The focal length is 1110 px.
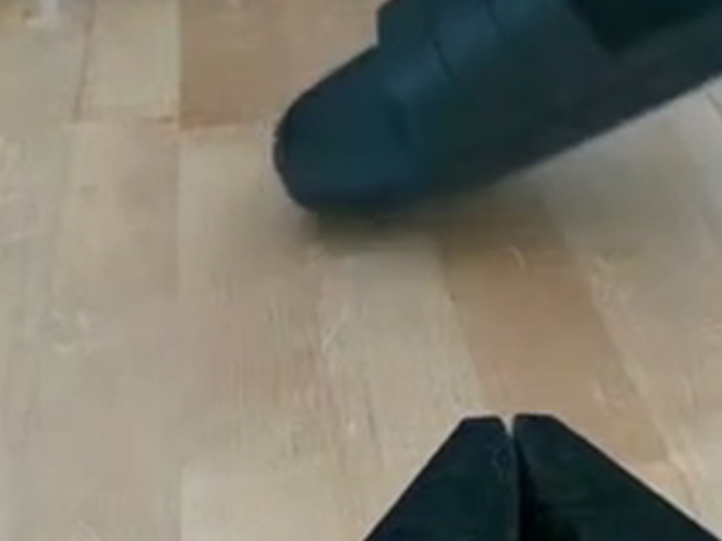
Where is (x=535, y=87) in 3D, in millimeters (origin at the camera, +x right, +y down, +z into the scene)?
(57, -60, 363)

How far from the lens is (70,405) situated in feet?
1.17

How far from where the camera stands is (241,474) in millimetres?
329

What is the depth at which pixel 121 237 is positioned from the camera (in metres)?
0.44

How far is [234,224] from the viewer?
44.2cm

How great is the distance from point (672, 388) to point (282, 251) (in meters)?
0.15

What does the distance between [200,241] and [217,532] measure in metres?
0.15

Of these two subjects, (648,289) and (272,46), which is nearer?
(648,289)

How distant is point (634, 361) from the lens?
360 mm

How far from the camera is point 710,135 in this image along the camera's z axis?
481 mm

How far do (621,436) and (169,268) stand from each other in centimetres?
18.1

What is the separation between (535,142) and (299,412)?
12.3cm

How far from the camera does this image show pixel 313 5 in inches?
24.45

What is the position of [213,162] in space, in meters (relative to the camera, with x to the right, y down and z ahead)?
(-0.063, -0.047, 0.481)

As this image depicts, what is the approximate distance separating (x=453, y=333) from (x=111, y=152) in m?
0.20

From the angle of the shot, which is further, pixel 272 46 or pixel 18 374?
pixel 272 46

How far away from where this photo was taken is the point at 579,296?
391 millimetres

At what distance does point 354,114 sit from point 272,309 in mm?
77

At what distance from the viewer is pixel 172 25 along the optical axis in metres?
0.61

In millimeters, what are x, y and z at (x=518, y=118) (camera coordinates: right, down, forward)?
(53, -51, 372)
